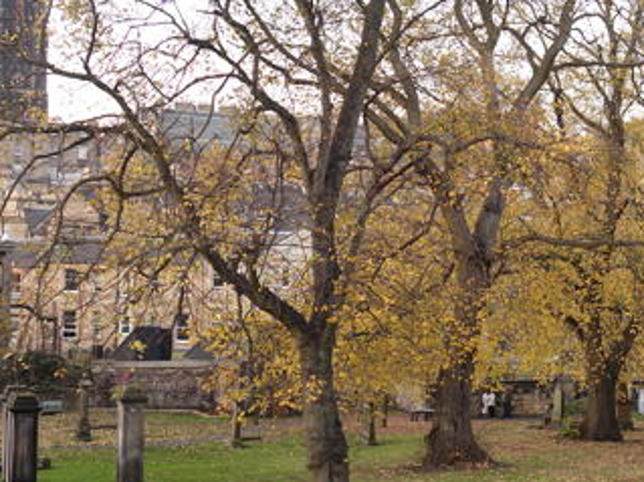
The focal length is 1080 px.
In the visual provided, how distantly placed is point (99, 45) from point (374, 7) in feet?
14.3

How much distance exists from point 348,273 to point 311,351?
2.06 metres

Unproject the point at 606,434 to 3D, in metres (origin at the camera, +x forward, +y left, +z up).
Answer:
(30.78, -8.29, -5.65)

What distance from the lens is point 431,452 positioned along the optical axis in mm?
24871

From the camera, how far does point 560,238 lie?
23459 mm

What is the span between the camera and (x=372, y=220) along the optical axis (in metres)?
23.9

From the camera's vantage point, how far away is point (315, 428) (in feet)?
60.3

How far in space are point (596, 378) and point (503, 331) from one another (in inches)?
209

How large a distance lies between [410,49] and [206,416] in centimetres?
1986

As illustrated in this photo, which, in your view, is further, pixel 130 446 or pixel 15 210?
pixel 15 210

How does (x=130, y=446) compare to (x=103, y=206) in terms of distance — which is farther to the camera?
(x=130, y=446)

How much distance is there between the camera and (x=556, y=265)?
26385 millimetres

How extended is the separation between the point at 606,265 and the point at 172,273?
11.8 meters

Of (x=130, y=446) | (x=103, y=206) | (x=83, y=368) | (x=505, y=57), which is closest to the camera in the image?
(x=103, y=206)

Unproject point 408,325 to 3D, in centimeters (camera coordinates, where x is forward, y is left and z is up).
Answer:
(2027, -165, -160)

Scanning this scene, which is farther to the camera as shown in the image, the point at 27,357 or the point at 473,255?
the point at 27,357

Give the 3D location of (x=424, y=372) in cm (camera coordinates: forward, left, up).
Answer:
(2254, -217, -275)

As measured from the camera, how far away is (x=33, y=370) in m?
40.2

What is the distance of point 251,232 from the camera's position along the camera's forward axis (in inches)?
688

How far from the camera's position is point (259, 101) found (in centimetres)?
1754

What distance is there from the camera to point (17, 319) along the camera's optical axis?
1804 inches

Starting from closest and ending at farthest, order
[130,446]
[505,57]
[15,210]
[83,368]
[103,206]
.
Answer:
[103,206] → [130,446] → [505,57] → [83,368] → [15,210]

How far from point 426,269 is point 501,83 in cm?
638
